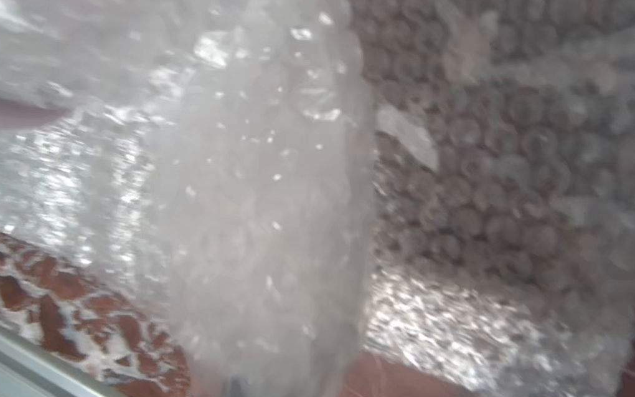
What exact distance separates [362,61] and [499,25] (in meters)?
0.04

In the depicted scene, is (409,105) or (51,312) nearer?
(409,105)

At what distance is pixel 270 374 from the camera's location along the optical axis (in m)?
0.10

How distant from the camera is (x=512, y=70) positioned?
14.3 centimetres

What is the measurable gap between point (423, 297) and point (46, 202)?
0.18 meters

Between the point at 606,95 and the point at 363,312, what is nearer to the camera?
the point at 606,95

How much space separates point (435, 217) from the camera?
0.16m

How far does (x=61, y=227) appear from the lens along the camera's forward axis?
7.76 inches

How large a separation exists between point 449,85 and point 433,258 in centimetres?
5.7

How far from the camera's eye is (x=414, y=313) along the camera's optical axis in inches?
6.61

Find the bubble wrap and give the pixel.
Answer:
(146, 33)

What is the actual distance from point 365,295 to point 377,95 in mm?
69

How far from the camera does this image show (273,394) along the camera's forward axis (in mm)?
89

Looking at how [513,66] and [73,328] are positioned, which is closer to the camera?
[513,66]

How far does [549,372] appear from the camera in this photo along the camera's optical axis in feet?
0.53

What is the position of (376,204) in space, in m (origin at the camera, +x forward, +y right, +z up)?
(0.161, 0.020, -0.001)

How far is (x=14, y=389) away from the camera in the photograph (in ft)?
0.77

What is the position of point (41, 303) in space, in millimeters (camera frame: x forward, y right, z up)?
(217, -154, -55)
